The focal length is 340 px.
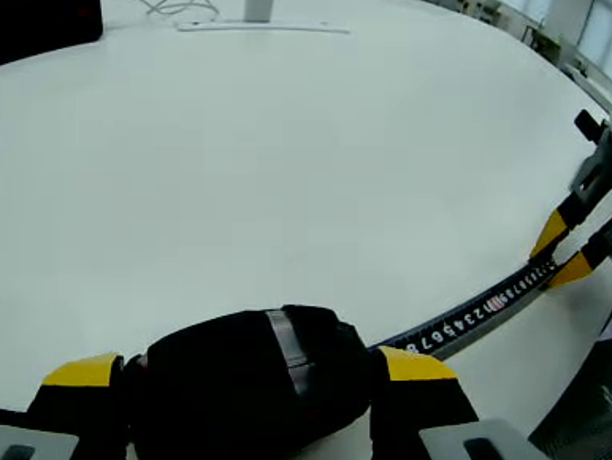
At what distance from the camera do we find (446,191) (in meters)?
0.28

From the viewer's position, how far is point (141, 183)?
0.21 meters

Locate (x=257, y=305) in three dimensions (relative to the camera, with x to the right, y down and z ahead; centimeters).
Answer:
(-2.6, 4.2, 18.1)

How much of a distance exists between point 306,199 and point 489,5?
485.5cm

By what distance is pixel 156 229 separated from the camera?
7.63 inches

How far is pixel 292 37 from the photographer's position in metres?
0.45

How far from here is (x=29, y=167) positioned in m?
0.19

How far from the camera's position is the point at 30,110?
0.761 feet

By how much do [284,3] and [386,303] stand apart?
0.63 meters

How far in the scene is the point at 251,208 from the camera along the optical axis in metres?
0.22

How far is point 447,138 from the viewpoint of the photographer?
0.35 meters

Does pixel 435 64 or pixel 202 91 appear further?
pixel 435 64

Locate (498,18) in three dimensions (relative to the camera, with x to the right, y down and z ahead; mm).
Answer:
(2723, -2687, 3340)

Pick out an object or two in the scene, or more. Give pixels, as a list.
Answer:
- black tape measure case [243,411]

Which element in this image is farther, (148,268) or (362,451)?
(148,268)

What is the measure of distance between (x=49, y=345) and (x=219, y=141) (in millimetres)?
194

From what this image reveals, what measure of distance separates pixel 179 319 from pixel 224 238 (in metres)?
0.06

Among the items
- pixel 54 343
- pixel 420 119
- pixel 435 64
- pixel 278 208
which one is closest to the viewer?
pixel 54 343
